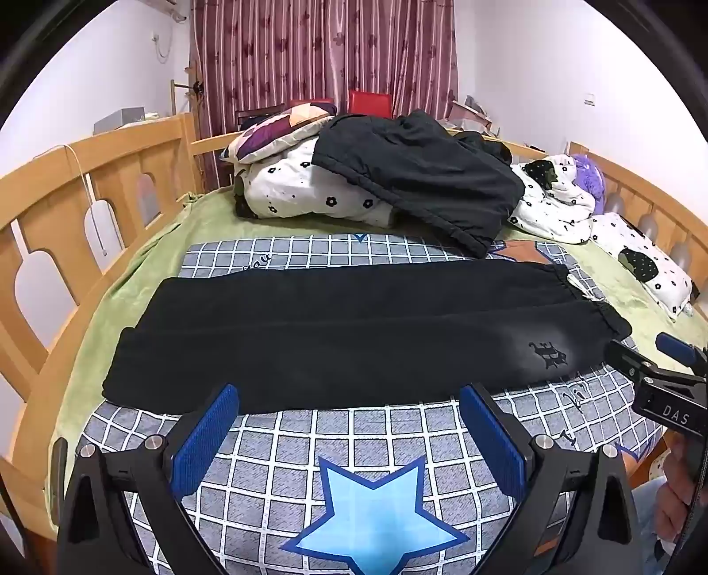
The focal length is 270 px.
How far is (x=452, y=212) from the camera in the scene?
0.543m

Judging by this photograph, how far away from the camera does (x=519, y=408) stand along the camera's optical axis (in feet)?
0.936

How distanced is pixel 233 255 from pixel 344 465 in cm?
47.4

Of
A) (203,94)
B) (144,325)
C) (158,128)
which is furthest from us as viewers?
(203,94)

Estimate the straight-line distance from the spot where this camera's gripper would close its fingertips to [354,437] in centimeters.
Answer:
17.8

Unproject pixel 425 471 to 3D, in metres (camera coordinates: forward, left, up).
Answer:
(0.238, -0.079, -0.171)

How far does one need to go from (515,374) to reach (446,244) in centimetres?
37.5

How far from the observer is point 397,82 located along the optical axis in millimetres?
1738

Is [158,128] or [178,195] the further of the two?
[178,195]

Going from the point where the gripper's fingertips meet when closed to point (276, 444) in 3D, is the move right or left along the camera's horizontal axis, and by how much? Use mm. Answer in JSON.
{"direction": "left", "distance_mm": 79}

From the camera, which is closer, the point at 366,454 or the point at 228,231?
the point at 366,454

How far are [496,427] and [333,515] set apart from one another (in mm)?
208

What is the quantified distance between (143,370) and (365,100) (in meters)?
2.258

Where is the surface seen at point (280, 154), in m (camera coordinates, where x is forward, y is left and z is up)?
(0.650, 0.191, 0.419)

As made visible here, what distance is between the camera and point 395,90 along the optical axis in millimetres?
1786

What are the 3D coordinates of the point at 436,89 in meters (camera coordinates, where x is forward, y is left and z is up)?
(1.795, -0.784, 1.973)

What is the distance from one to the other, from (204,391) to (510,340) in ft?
1.403

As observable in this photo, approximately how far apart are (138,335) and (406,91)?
2.563m

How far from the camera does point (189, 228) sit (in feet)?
2.307

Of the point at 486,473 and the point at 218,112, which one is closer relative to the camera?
the point at 486,473

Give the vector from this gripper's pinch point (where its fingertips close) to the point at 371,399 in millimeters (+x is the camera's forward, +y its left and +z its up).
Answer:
(176, -26, -74)

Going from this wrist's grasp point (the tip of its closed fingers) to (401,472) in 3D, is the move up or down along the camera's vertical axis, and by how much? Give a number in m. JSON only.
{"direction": "down", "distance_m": 0.135}

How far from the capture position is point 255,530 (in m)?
0.182

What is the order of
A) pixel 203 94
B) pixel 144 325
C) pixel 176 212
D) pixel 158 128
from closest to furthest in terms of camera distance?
pixel 144 325 < pixel 158 128 < pixel 176 212 < pixel 203 94

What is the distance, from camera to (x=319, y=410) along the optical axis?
0.298 m

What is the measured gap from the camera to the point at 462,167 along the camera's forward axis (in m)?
0.541

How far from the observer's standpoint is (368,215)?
0.660 m
